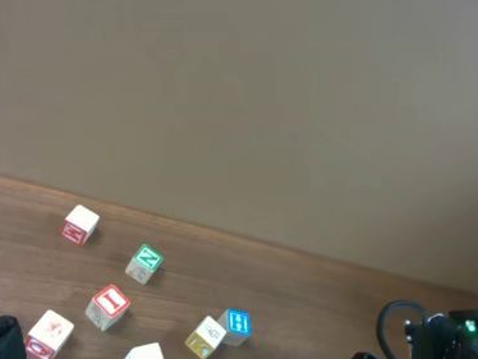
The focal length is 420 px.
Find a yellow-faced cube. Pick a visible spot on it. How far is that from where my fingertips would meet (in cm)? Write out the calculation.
Where the fingertips would meet: pixel (225, 338), depth ≈ 9.5 cm
Yellow-faced cube: pixel (206, 337), depth ≈ 46.4 cm
Forward = object depth - fingertip depth = 46.4 - 9.5 = 36.9 cm
Right of the fingertips ≈ -2.5 cm
Down from the fingertips ≈ 13.0 cm
Total distance = √(forward² + right² + down²) = √(36.9² + (-2.5)² + 13.0²) = 39.2 cm
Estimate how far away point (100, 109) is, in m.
0.476
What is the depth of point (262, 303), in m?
0.586
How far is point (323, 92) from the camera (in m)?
0.504
